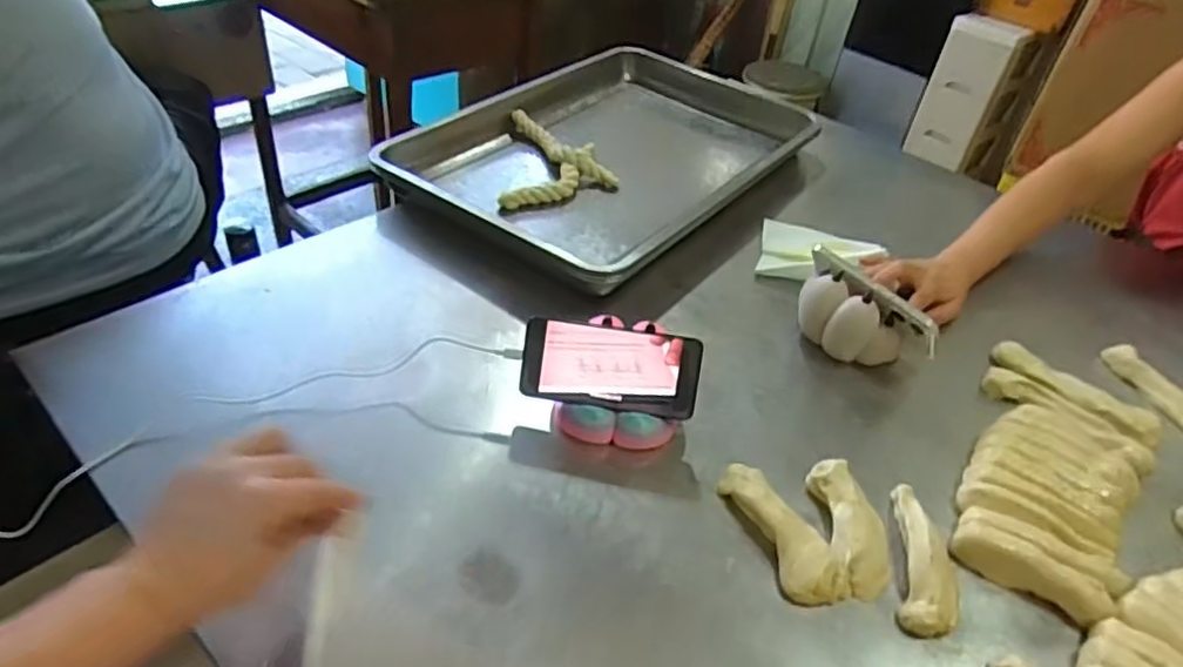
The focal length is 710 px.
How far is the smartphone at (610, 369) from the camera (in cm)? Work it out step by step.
Edges: (522, 353), (699, 382)
Physical size across the line of sight ≈ 16.9 cm
Apparent size = √((699 - 522)² + (382 - 353)²) = 179 px
Depth = focal length × physical size / apparent size = 710 × 16.9 / 179 = 67.0 cm
